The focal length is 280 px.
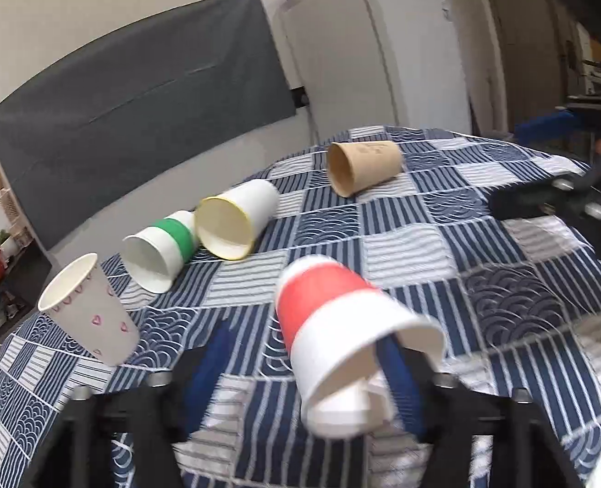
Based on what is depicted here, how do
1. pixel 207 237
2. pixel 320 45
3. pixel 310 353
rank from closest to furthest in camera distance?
1. pixel 310 353
2. pixel 207 237
3. pixel 320 45

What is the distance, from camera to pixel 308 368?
0.339ft

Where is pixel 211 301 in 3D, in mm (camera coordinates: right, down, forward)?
(-83, 53, 249)

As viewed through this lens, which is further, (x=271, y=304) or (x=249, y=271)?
(x=249, y=271)

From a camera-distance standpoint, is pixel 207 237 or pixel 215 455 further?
pixel 207 237

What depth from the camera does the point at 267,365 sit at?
17.7 cm

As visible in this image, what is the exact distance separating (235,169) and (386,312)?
103.6 centimetres

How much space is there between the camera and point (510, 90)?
1833 millimetres

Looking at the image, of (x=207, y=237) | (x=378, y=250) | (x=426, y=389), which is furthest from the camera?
(x=207, y=237)

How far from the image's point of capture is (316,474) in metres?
0.11

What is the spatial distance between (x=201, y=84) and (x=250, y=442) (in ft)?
3.45

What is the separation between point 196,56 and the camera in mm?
802

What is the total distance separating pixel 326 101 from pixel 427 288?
1.02 metres

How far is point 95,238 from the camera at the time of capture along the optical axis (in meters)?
0.84

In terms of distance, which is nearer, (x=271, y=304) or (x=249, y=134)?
(x=271, y=304)

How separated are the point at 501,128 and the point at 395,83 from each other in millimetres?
2166

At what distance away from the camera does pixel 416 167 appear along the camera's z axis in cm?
38.0

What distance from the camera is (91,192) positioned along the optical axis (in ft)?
2.54

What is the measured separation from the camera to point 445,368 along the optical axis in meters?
0.14

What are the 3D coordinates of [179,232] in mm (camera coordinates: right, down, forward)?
(-133, -14, 292)

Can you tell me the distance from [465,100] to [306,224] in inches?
41.09

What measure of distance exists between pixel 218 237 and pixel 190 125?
2.566 feet

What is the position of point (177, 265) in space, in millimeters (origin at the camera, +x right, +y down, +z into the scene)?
(-131, 22, 281)
